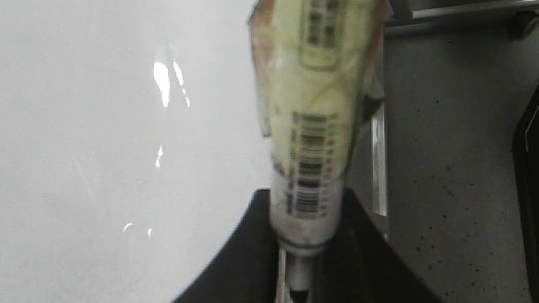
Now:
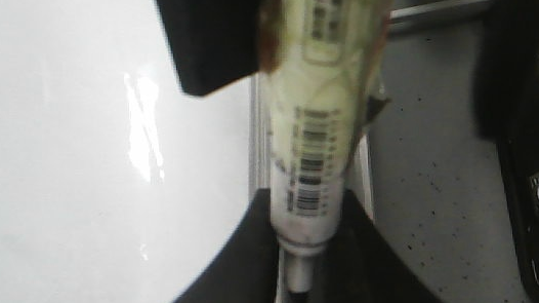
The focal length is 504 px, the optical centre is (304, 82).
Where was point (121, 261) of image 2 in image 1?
[155, 228]
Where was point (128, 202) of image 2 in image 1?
[165, 171]
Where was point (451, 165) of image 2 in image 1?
[465, 171]
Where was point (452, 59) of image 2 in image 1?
[473, 63]
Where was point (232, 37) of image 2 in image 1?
moved
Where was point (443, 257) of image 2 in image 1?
[451, 261]
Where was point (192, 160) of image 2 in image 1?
[227, 136]
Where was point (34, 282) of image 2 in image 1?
[71, 241]
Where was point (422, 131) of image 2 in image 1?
[438, 135]
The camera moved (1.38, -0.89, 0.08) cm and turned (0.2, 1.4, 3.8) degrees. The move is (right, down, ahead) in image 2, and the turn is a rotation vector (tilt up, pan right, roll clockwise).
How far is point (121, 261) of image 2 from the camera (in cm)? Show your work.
Same point in image 1: (155, 228)
Lens distortion: small
With the camera's turn undone = (155, 228) rotated by (-0.2, -1.4, -3.8) degrees = (152, 241)
Disparity in x = 152 − 121 = 31 px
Pixels from centre = 152 − 304 = -152 px
Depth = (focal length × move right − pixels from centre × move ahead) ÷ disparity = (504 × 1.38 − (-152) × 0.08) ÷ 31 = (695.52 − (-12.16)) ÷ 31 = 707.68 ÷ 31 = 22.8 cm
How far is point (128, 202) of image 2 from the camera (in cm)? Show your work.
Same point in image 1: (165, 171)
Lens distortion: small
With the camera's turn undone = (165, 171) rotated by (-0.2, -1.4, -3.8) degrees = (158, 183)
Disparity in x = 158 − 128 = 30 px
Pixels from centre = 158 − 304 = -146 px
Depth = (focal length × move right − pixels from centre × move ahead) ÷ disparity = (504 × 1.38 − (-146) × 0.08) ÷ 30 = (695.52 − (-11.68)) ÷ 30 = 707.2 ÷ 30 = 23.6 cm
